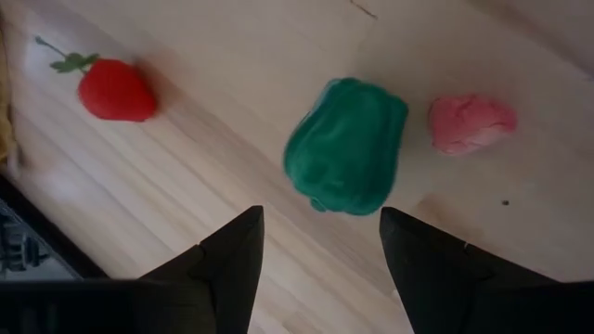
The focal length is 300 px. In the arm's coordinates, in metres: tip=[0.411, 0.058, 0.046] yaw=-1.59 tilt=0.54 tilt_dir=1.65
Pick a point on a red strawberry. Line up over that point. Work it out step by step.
Red strawberry: at (117, 90)
Where the gripper would land: (331, 217)
Error right in the picture ≈ -0.150 m
Error up in the picture ≈ 0.035 m
Picture right, in the arm's axes = (cos(yaw), sin(yaw)) = (cos(-1.59), sin(-1.59)) = (-0.019, -1.000)
Picture up, in the arm's axes = (-sin(yaw), cos(yaw)) = (1.000, -0.019)
Move = error right · picture right + error up · picture up = -0.150 · (-0.019, -1.000) + 0.035 · (1.000, -0.019) = (0.038, 0.149) m
New position = tip + move = (0.411, 0.058) + (0.038, 0.149) = (0.449, 0.207) m
Distance to move = √(0.038² + 0.149²) = 0.154 m
Lined up to begin with (within 0.02 m)? 0.154 ≥ 0.02, so no
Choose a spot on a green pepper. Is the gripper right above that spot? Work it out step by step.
Green pepper: at (348, 144)
Where the gripper would land: (331, 217)
Error right in the picture ≈ 0.003 m
Error up in the picture ≈ 0.028 m
Picture right, in the arm's axes = (cos(yaw), sin(yaw)) = (cos(-1.59), sin(-1.59)) = (-0.019, -1.000)
Picture up, in the arm's axes = (-sin(yaw), cos(yaw)) = (1.000, -0.019)
Move = error right · picture right + error up · picture up = 0.003 · (-0.019, -1.000) + 0.028 · (1.000, -0.019) = (0.028, -0.004) m
New position = tip + move = (0.411, 0.058) + (0.028, -0.004) = (0.439, 0.054) m
Distance to move = √(0.028² + (-0.004)²) = 0.028 m
Lined up (within 0.02 m)? 0.028 ≥ 0.02, so no
